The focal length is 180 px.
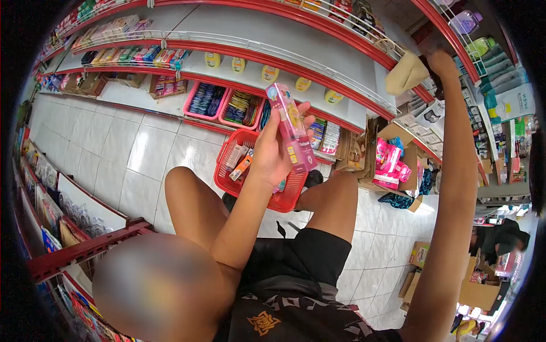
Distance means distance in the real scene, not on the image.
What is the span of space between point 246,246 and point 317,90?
65.5 centimetres

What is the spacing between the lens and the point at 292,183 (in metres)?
0.97

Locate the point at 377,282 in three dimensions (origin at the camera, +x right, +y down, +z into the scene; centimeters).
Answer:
(89.1, 97.8, 112.7)

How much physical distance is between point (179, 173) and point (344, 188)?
0.49m

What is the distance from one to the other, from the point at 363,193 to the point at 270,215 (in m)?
0.70

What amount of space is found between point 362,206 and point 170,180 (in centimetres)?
119.6

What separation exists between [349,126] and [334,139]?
0.22 metres

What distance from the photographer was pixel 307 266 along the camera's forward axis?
1.375 ft

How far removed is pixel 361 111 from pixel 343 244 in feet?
1.99

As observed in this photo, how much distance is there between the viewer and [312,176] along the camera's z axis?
1.02 metres

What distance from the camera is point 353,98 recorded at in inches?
20.36

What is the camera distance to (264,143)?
0.28 m

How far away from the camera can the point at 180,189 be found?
39.3cm

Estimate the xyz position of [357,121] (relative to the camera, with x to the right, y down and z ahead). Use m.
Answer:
(0.377, -0.233, 0.728)

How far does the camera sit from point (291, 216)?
100.9 centimetres

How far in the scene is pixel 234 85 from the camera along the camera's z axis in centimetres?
62.6

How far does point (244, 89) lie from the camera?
24.78 inches

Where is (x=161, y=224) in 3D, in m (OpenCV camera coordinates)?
(-0.649, 0.292, 0.794)
